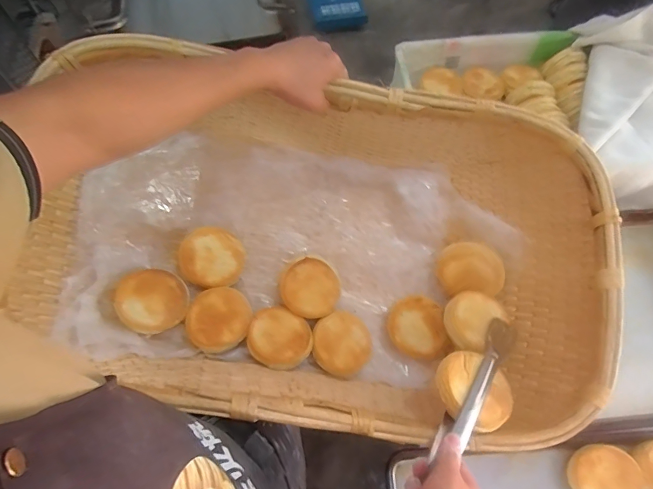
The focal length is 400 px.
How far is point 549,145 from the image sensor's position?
59.6 cm

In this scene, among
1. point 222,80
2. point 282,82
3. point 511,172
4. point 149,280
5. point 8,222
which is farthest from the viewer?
point 511,172

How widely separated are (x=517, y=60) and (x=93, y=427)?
3.743ft

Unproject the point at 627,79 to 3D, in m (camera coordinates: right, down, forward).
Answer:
(0.670, -0.366, 0.899)

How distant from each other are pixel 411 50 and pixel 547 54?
13.45 inches

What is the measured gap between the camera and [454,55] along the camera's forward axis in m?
0.99

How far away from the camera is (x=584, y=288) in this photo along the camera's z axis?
0.58 metres

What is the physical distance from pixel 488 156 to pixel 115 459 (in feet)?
2.15

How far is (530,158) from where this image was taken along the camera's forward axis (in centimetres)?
63.3

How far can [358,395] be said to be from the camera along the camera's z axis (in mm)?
614

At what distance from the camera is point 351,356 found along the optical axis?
2.087ft

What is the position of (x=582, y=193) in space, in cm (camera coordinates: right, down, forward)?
(37.5, -7.5, 59.1)

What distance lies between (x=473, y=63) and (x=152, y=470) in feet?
3.53

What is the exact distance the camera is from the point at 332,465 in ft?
4.55

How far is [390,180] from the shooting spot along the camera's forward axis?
71.7 cm

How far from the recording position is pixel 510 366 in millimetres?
632

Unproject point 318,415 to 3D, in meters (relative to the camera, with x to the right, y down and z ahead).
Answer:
(-0.009, 0.216, 0.507)

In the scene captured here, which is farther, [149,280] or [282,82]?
[149,280]

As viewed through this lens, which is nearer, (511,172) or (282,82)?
(282,82)

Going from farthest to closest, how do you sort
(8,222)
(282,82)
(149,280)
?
(149,280)
(282,82)
(8,222)

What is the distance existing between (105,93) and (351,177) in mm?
430

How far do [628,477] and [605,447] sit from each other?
51 mm

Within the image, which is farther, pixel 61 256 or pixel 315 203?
pixel 315 203
